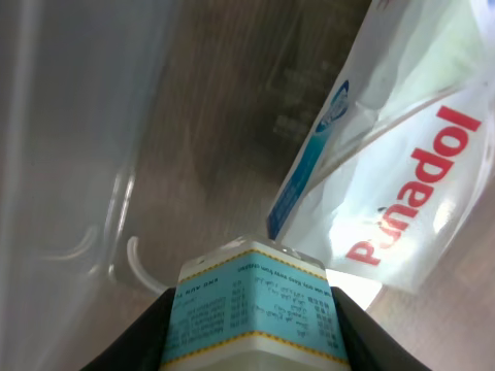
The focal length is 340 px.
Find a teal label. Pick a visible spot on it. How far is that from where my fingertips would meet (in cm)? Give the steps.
Where the fingertips would meet: at (254, 304), depth ≈ 9.5 cm
Teal label: at (255, 297), depth ≈ 6.9 cm
Forward = object depth - fingertip depth = 6.9 - 9.5 = -2.6 cm
Right of the fingertips ≈ 0.0 cm
Down from the fingertips ≈ -1.1 cm
Straight-line distance = sqrt(forward^2 + right^2 + down^2) = sqrt((-2.6)^2 + 0.0^2 + (-1.1)^2) = 2.8 cm
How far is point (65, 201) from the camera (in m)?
0.123
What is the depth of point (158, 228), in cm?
12.9
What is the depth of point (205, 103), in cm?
10.9
